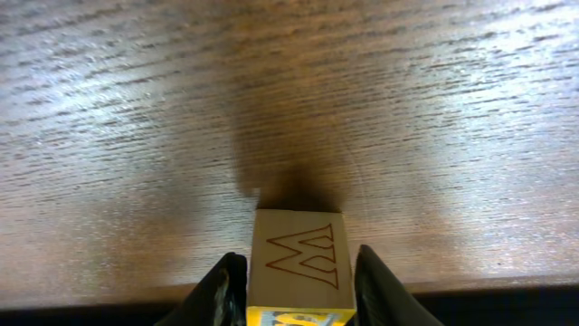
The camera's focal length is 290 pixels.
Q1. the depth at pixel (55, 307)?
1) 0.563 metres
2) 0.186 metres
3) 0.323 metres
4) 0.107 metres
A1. 2)

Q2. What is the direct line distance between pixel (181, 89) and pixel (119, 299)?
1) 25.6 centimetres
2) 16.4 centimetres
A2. 2)

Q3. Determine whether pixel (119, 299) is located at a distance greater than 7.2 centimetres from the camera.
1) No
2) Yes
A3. 2)

